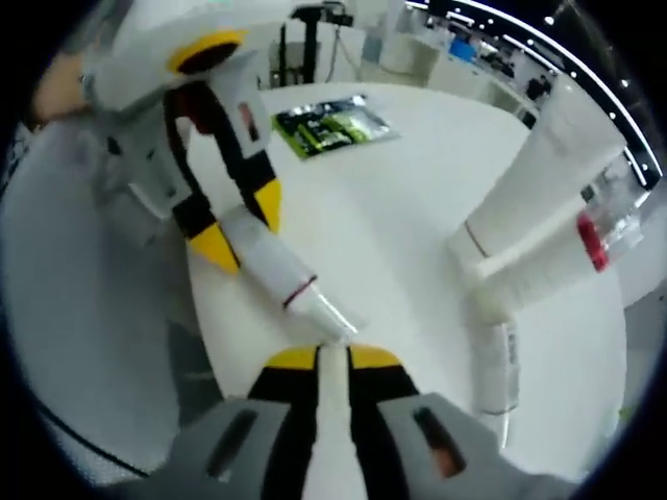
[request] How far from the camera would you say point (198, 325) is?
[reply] Approximately 13.5cm.
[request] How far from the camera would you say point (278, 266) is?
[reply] Approximately 12.6cm.
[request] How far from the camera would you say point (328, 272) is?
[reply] Approximately 16.5cm.
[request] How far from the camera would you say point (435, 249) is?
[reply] Approximately 18.6cm.
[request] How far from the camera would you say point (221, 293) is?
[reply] Approximately 14.7cm.
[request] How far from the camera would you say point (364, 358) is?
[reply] Approximately 9.0cm.
